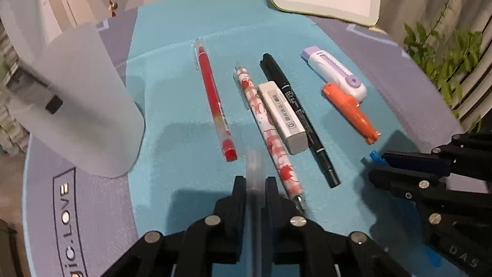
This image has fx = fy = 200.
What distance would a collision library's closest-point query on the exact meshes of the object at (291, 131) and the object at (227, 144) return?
32 mm
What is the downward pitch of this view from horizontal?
62 degrees
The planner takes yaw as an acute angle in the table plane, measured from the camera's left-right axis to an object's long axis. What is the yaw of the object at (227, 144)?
71 degrees
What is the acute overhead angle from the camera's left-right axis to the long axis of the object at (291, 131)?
68 degrees
